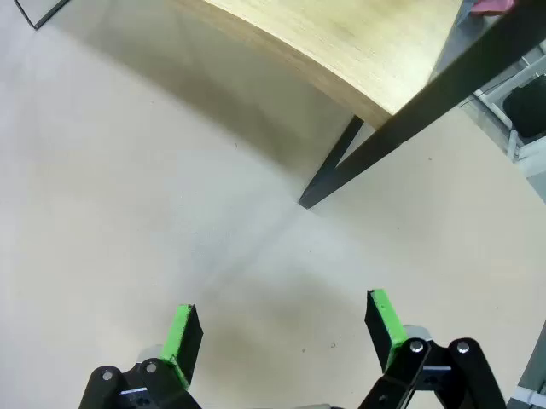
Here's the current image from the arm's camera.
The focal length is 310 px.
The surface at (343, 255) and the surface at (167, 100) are 20.7 centimetres apart.
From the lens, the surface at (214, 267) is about 24.5 centimetres away.
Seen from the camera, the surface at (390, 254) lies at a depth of 24.2 centimetres.
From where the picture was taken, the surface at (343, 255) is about 24.3 centimetres away.
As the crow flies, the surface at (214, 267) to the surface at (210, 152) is 9.6 centimetres.
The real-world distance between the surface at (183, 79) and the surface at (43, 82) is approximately 19.2 centimetres.
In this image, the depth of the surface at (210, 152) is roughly 25.7 centimetres.
